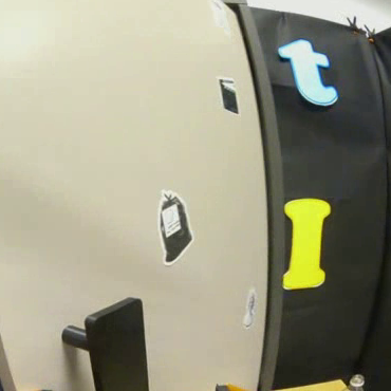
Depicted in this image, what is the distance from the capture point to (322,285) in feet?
3.283

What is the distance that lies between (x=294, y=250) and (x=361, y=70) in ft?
2.451

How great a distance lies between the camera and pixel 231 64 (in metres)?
0.363

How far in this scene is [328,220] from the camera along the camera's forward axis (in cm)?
99.8

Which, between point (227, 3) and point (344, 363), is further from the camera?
point (344, 363)

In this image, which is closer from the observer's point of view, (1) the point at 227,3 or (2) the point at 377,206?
(1) the point at 227,3

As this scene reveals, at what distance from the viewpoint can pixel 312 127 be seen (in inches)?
38.88

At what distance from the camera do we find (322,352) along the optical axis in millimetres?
1007

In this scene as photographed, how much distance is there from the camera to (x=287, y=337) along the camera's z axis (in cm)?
98.7

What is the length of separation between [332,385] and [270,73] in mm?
1035

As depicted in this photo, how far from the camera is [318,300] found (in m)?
0.999

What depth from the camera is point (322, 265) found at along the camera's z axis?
99.9cm

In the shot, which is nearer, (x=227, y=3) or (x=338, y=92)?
(x=227, y=3)

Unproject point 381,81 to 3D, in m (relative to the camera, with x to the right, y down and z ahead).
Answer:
(0.667, -0.488, 1.040)

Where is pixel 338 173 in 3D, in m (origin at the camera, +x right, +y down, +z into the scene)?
(0.439, -0.090, 1.003)

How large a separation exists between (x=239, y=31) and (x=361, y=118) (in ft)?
2.533

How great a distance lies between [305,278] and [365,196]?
1.174 feet
